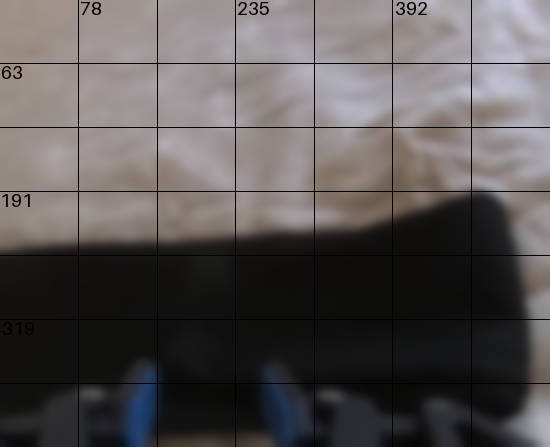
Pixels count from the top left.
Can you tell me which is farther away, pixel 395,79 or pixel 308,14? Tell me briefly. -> Pixel 308,14 is deeper.
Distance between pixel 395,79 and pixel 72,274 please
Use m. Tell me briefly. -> Somewhere around 0.311m.
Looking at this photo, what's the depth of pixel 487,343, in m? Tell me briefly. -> Its depth is about 0.239m.
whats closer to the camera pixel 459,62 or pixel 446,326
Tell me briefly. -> I'd say pixel 446,326.
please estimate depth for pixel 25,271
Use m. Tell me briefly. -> Its depth is about 0.406m.
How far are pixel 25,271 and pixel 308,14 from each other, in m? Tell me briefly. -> Around 0.385m, point to point.
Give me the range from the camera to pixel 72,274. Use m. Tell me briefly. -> Looks like 0.382m.
